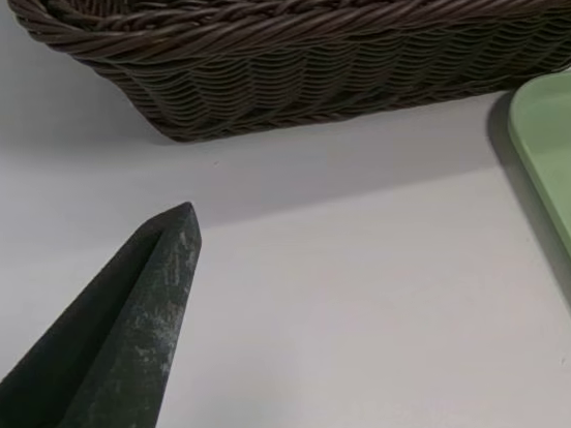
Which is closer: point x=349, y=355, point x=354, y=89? point x=349, y=355
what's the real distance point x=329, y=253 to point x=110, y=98 ~14.3 cm
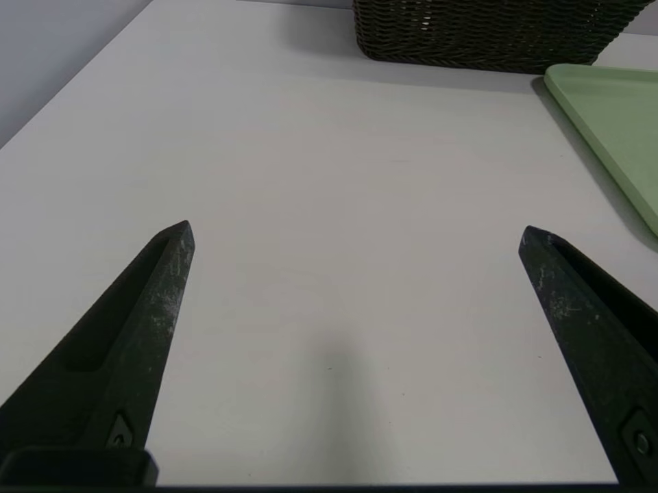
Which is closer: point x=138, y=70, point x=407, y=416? point x=407, y=416
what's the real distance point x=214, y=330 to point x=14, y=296 ~10.1 cm
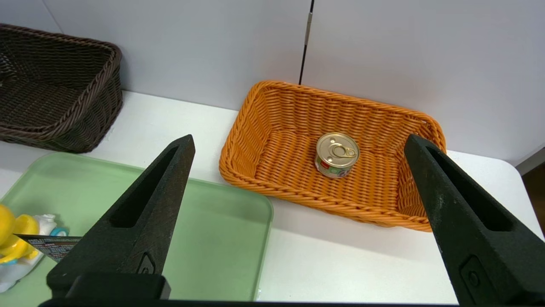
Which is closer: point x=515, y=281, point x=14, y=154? point x=515, y=281
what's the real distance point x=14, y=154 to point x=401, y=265 ~62.1 cm
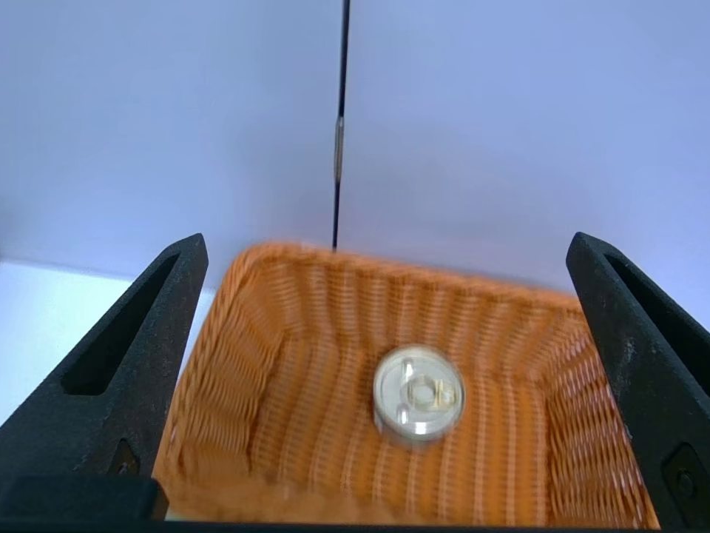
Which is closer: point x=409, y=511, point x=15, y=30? point x=15, y=30
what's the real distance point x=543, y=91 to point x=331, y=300 ~21.4 cm
